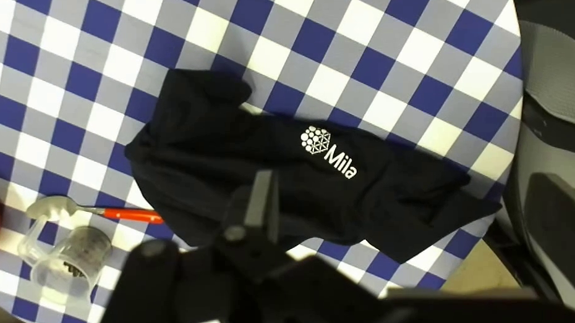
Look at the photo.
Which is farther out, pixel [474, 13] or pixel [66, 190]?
pixel [66, 190]
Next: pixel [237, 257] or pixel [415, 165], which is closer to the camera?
pixel [237, 257]
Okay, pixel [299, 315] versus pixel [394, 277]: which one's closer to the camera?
pixel [299, 315]
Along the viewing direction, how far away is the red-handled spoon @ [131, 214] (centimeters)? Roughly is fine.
about 68 cm
